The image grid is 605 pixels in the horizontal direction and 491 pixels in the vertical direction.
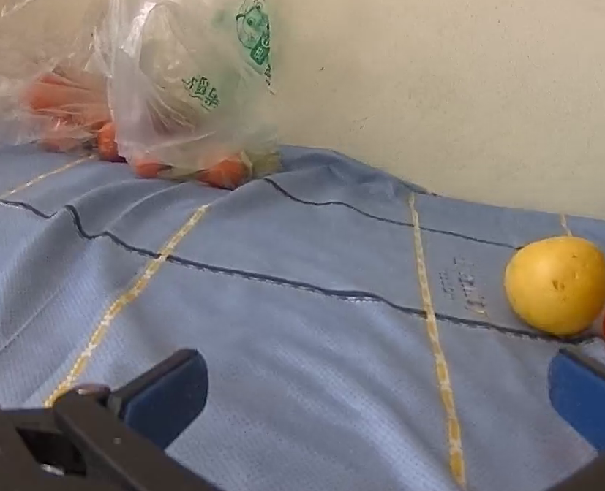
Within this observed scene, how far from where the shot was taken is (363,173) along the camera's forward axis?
0.517m

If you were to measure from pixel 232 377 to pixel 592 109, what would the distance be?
446 mm

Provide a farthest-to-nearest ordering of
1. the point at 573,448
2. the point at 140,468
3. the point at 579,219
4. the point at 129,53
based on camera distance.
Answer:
the point at 579,219 → the point at 129,53 → the point at 573,448 → the point at 140,468

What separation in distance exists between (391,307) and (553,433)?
11.4cm

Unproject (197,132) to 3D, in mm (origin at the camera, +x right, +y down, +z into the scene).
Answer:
(-83, -86, 410)

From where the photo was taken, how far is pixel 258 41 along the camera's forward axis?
0.477m

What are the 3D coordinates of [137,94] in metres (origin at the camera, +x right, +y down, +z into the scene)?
(-0.119, -0.104, 0.364)

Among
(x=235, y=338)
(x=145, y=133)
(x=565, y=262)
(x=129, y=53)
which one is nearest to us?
(x=235, y=338)

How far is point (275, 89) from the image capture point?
1.700 feet

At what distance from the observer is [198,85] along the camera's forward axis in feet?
1.288

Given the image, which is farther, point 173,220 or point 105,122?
point 105,122

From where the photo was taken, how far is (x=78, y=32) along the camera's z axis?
43.4 centimetres

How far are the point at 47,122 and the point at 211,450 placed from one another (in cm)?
36.5

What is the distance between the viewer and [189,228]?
0.349 m

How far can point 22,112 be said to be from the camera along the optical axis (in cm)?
42.8

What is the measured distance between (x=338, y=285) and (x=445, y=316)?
0.207 feet

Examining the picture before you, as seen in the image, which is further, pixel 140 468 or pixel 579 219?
pixel 579 219

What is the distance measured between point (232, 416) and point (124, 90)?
25.6 centimetres

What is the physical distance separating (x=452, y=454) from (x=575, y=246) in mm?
153

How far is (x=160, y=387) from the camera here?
11.6 centimetres

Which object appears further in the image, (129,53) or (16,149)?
(16,149)

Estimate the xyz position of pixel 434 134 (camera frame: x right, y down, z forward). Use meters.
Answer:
(0.128, -0.108, 0.513)

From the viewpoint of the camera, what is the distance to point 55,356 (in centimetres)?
20.7
